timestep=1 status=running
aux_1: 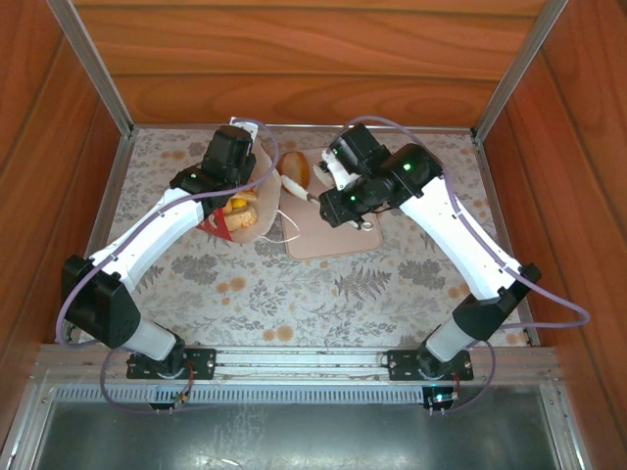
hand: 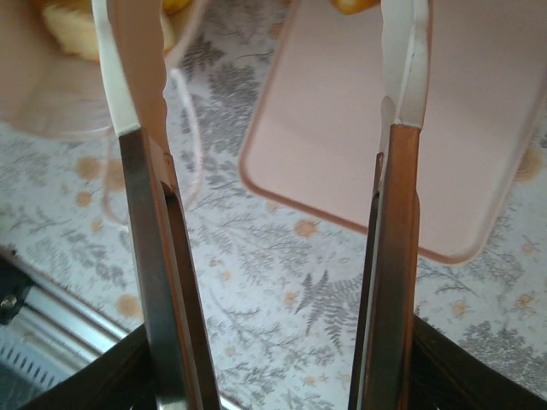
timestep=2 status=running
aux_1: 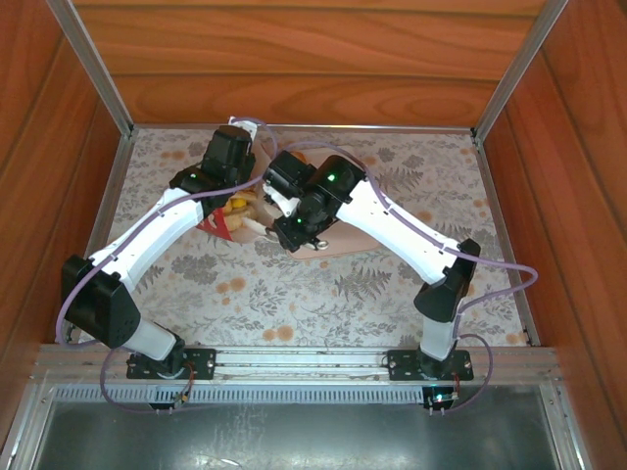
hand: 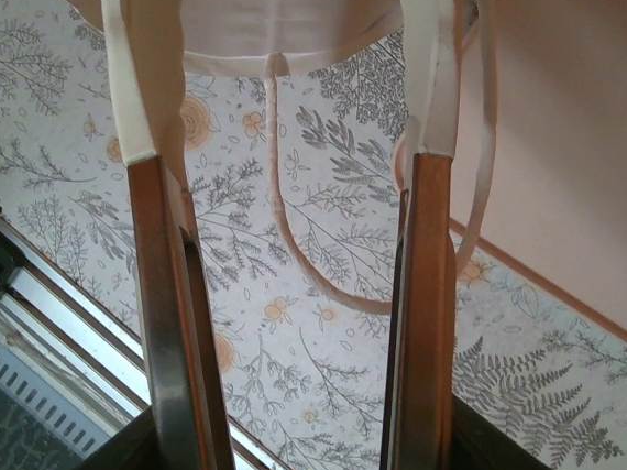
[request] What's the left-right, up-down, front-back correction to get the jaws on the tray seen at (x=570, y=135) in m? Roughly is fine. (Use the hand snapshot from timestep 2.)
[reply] right: 0.18, up: 0.02, forward: 0.21
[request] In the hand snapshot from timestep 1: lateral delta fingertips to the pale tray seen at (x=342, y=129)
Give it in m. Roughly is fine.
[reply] right: 0.07
